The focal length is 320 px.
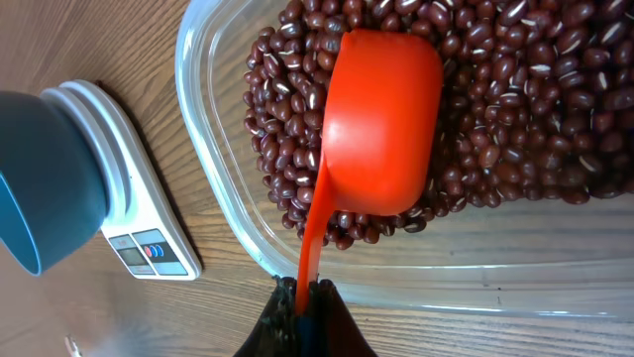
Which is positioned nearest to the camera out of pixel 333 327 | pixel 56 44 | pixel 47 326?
pixel 333 327

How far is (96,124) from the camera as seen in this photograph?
27.2 cm

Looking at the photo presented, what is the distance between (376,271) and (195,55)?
154 millimetres

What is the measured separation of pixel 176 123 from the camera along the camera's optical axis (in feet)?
0.863

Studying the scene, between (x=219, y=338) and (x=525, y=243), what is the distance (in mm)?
328

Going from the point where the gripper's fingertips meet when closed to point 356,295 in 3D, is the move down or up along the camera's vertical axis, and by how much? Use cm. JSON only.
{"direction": "down", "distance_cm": 4.4}

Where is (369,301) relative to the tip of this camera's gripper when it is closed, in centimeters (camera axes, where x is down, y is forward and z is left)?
(4.7, 11.5, -3.6)

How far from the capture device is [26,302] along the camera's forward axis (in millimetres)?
852

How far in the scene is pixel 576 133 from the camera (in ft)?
0.305

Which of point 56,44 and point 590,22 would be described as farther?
point 56,44

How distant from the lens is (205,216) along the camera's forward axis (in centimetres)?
28.6

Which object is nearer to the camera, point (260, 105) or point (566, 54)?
point (566, 54)

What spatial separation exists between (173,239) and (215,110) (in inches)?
8.26

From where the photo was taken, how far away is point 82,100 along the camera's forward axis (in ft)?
0.912

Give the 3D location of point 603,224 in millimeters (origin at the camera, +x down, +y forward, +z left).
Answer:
(19, 125, -114)

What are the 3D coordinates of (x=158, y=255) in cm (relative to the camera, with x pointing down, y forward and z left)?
(8.0, 32.8, 16.0)

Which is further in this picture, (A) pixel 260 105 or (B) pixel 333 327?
(A) pixel 260 105

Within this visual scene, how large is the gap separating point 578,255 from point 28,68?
57.6 cm

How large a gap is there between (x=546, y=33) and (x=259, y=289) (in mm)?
259

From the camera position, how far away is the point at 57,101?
275mm

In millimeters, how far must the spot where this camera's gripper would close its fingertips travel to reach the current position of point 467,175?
67

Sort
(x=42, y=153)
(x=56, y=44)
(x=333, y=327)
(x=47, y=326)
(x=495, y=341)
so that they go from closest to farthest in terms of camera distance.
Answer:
(x=333, y=327)
(x=495, y=341)
(x=42, y=153)
(x=56, y=44)
(x=47, y=326)

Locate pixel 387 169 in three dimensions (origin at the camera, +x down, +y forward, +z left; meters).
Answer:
(-0.002, 0.092, -0.021)

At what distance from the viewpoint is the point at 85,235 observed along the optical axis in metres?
0.284

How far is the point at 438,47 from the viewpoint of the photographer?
0.335ft

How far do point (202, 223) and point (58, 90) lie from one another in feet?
0.563

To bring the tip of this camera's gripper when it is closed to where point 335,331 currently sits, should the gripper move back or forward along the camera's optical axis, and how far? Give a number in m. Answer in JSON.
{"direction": "back", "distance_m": 0.032}
